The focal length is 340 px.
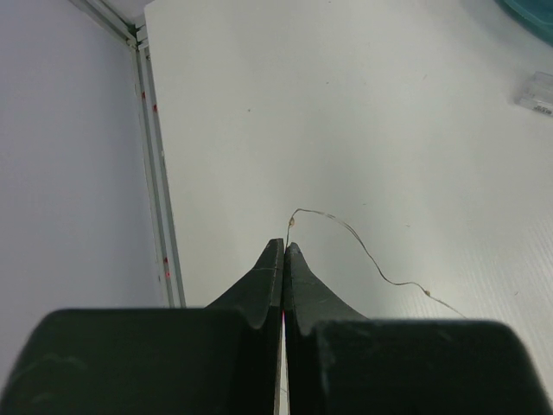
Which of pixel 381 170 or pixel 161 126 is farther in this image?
pixel 161 126

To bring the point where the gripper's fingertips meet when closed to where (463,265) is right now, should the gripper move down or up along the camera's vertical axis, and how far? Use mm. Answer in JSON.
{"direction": "down", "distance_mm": 41}

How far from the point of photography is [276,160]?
1.439 feet

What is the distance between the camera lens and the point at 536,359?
0.31 m

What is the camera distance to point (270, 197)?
1.415 ft

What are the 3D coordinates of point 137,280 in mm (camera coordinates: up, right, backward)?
(-102, -201, -471)

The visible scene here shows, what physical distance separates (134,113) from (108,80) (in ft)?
0.20

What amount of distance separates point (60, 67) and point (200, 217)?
279 millimetres

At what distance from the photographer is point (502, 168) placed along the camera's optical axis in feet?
1.15

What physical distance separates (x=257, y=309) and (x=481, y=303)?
0.34m

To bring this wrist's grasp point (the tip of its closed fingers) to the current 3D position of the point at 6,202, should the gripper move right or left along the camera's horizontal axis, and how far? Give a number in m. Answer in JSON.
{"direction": "left", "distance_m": 0.277}

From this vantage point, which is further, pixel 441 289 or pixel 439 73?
pixel 439 73

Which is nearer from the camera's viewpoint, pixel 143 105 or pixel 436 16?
pixel 436 16

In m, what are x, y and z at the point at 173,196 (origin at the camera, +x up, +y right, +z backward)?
(0.016, -0.154, -0.481)

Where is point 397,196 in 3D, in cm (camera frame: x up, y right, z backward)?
(1.3, 13.1, -38.1)

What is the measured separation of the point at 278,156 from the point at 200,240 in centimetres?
15.3

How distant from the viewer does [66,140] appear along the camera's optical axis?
428 mm

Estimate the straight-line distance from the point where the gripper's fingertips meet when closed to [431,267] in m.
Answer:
0.26

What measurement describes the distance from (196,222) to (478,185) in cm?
34.4

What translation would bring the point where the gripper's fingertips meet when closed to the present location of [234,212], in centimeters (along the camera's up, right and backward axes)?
(1.4, -6.2, -29.5)

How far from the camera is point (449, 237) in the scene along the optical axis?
0.35 meters

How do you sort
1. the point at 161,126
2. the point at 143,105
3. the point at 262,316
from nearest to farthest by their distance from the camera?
the point at 262,316
the point at 161,126
the point at 143,105

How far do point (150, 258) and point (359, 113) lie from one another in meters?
0.36

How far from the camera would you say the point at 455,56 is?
15.35 inches

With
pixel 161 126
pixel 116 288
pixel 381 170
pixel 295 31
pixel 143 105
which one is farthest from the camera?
pixel 143 105

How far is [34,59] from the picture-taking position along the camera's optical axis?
419 mm

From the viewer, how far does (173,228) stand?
47.7cm
